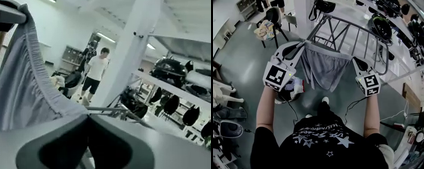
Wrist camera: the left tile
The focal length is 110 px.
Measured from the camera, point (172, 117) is 5.21 meters away.
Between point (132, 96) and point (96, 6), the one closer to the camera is point (132, 96).
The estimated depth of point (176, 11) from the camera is 1.83 meters.
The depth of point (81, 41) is 4.24 meters.
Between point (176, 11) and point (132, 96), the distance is 2.11 meters.
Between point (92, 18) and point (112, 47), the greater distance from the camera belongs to point (112, 47).
